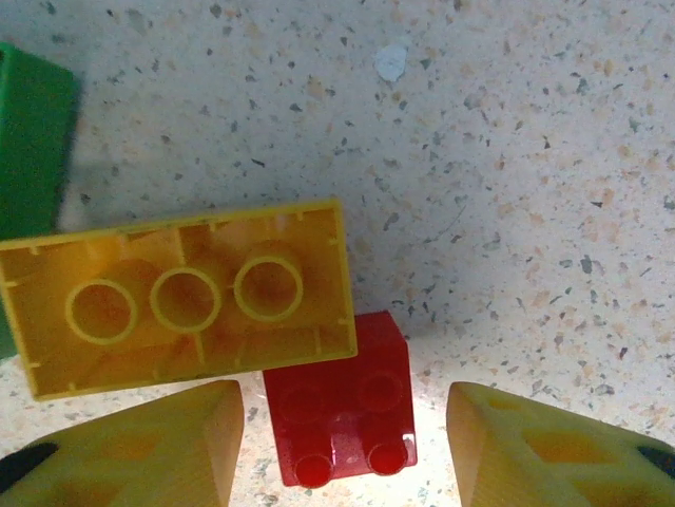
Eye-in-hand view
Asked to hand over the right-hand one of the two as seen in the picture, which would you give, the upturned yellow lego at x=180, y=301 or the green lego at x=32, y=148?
The upturned yellow lego.

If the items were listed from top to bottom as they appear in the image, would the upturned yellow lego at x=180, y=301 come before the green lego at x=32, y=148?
No.

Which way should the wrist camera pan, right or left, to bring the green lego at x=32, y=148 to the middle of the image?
Left.

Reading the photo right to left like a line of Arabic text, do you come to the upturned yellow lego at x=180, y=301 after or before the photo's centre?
After.

